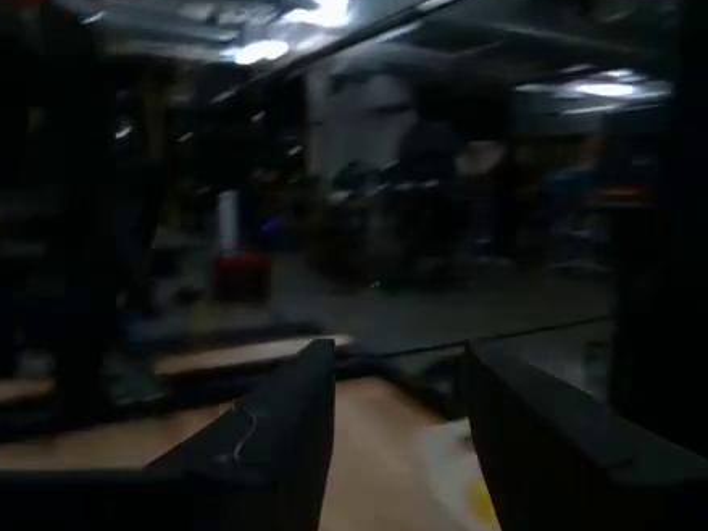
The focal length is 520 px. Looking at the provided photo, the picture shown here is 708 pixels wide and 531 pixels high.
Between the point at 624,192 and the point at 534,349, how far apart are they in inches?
42.37

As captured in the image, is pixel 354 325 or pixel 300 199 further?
pixel 300 199

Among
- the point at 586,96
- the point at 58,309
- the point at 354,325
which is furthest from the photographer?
the point at 586,96

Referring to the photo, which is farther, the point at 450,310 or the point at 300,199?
the point at 300,199

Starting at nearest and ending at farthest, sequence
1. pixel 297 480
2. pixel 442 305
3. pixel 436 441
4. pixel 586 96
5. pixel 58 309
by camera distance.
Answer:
pixel 297 480 → pixel 436 441 → pixel 58 309 → pixel 442 305 → pixel 586 96

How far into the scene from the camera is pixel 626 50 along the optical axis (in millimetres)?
4893

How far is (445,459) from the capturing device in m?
0.399

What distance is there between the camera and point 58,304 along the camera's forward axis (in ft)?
1.689

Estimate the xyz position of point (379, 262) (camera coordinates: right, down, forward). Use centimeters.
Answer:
(24.5, -3.0, 501.3)

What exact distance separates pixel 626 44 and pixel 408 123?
7.031ft

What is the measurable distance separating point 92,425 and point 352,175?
4.667 meters

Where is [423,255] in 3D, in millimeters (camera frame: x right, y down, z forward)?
(658, -91, 5004)

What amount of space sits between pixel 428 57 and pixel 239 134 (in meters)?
1.929

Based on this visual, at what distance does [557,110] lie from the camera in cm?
498.5

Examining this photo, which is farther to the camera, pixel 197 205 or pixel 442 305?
pixel 197 205

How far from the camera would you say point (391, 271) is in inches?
195.10

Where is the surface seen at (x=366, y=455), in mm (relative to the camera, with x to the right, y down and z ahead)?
(13, 185, 510)

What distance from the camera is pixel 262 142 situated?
5030 mm

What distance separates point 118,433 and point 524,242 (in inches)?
195.14

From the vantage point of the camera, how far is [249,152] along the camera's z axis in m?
5.029

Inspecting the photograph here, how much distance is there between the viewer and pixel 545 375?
0.086 meters

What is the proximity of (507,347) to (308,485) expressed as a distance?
11.229ft

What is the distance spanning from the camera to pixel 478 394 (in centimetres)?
9.6
